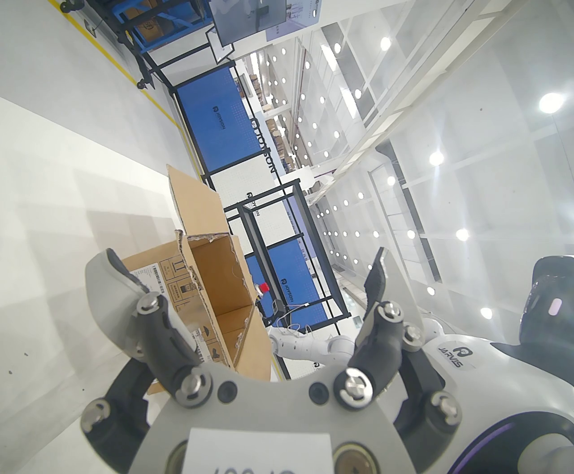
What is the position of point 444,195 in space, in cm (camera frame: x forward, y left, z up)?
(414.9, -339.5, 89.9)

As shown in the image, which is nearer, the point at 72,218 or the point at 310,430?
the point at 310,430

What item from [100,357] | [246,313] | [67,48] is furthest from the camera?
[67,48]

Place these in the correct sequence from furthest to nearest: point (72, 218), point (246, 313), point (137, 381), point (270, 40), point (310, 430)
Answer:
point (270, 40)
point (246, 313)
point (72, 218)
point (137, 381)
point (310, 430)

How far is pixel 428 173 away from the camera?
4.291 metres

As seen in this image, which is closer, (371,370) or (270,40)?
(371,370)

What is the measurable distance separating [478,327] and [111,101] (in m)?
6.873

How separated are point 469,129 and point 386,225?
259.8cm

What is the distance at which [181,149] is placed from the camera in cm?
296.4

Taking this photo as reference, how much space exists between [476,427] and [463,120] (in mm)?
4894

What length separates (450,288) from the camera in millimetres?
4607

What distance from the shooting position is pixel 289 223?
335.7cm

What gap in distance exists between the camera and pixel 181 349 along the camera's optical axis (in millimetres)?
72

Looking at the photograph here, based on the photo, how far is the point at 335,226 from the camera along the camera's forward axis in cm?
649.2

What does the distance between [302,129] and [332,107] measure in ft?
3.101

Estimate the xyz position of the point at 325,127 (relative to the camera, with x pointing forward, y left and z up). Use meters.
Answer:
(5.569, -1.353, 2.974)

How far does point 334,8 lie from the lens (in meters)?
2.819

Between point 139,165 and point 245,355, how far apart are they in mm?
561

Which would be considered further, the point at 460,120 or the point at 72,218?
the point at 460,120

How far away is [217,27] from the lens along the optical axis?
6.958 feet

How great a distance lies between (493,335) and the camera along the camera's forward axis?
3988mm

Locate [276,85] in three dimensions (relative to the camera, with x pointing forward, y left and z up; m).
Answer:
(5.079, -0.041, 3.751)

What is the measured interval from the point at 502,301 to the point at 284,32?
5993mm
